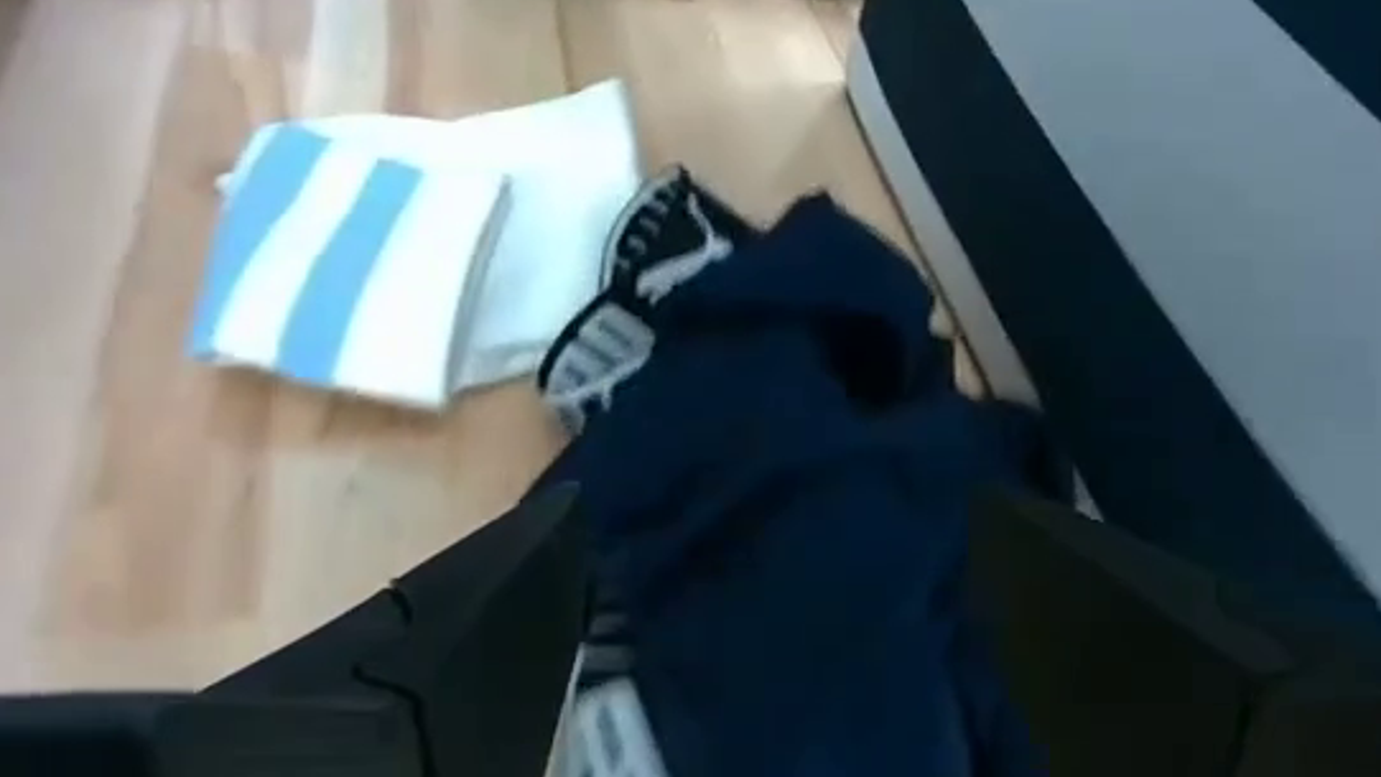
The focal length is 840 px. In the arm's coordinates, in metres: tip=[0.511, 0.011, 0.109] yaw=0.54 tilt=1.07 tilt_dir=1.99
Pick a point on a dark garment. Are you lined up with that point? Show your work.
Dark garment: pixel (852, 454)
Where the gripper would land, going straight down: (651, 769)
Error right in the image: about 0.030 m
Error up in the image: about 0.051 m
Image right, in the arm's axes = (cos(yaw), sin(yaw)) = (cos(0.54), sin(0.54)) = (0.858, 0.514)
Image up, in the arm's axes = (-sin(yaw), cos(yaw)) = (-0.514, 0.858)
Move = error right * image right + error up * image up = 0.030 * (0.858, 0.514) + 0.051 * (-0.514, 0.858) = (0.000, 0.059) m
Goal = tip + move = (0.511, 0.011) + (0.000, 0.059) = (0.511, 0.070) m
Length of the move = sqrt(0.000^2 + 0.059^2) = 0.059 m
Lined up (within 0.02 m)? 0.059 >= 0.02, so no
